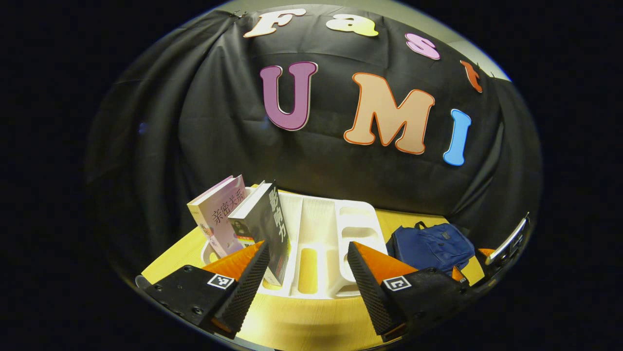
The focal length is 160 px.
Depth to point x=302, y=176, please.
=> 0.662 m.
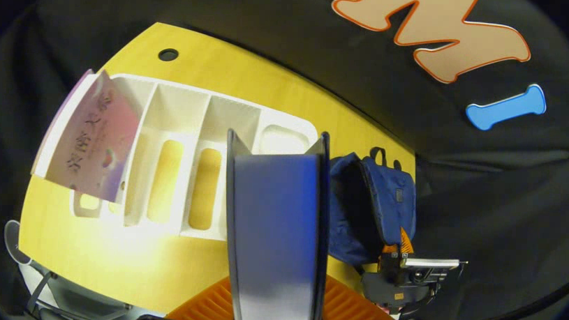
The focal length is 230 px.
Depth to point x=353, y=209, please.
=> 0.554 m.
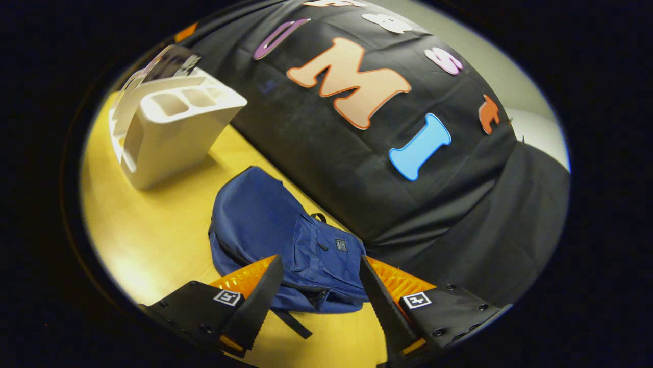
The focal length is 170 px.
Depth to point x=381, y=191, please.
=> 0.633 m.
